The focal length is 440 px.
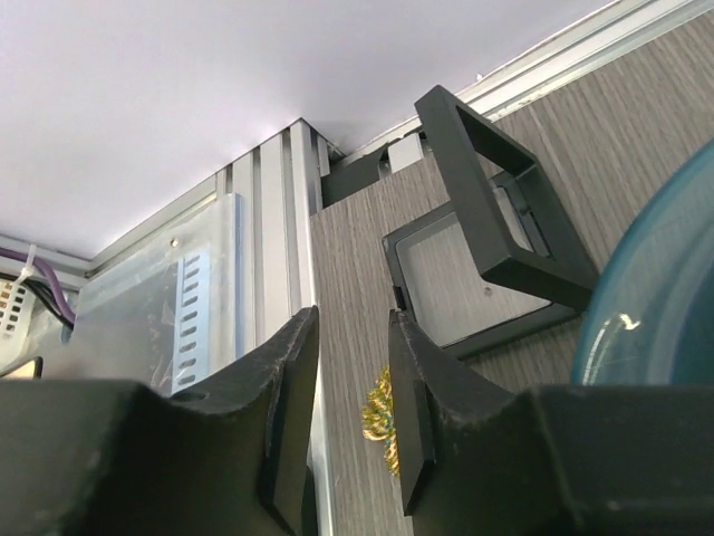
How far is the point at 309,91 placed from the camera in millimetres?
279

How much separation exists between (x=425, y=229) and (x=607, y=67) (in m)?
0.10

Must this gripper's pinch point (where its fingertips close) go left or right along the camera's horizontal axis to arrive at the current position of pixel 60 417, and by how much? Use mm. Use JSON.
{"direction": "left", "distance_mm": 20}

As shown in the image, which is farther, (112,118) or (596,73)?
(112,118)

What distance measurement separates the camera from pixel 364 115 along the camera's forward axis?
0.985 ft

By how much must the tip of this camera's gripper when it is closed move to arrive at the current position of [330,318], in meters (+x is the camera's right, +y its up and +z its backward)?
(-0.012, -0.009, -0.084)

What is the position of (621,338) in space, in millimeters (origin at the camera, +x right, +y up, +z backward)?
(49, -13, -80)

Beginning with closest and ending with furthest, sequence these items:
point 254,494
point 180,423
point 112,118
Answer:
1. point 180,423
2. point 254,494
3. point 112,118

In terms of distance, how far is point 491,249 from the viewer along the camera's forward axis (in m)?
0.11

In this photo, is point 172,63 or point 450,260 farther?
point 172,63

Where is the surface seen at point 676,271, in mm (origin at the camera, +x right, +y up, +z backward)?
(57, -1, -78)

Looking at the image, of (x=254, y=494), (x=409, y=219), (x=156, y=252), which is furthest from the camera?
(x=156, y=252)

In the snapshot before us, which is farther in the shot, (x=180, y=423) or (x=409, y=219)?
(x=409, y=219)

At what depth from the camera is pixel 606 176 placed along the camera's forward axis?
0.17 m

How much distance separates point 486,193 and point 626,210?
3.15 inches

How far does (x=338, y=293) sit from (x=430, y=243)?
58 mm

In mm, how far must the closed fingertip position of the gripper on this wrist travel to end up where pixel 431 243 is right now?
75

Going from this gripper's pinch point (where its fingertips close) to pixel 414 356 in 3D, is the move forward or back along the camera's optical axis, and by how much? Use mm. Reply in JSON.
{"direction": "back", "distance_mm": 51}

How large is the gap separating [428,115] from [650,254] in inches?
3.14

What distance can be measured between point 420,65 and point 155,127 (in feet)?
0.59

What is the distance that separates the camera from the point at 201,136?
0.30 m

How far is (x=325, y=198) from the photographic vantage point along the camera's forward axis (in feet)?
0.94

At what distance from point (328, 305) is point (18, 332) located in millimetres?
395

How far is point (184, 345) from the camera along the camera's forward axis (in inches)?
11.66

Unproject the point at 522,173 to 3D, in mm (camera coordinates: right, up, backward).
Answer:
(68, 39, -180)

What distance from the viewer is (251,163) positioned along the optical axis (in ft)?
1.05

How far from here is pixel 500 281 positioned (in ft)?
0.38
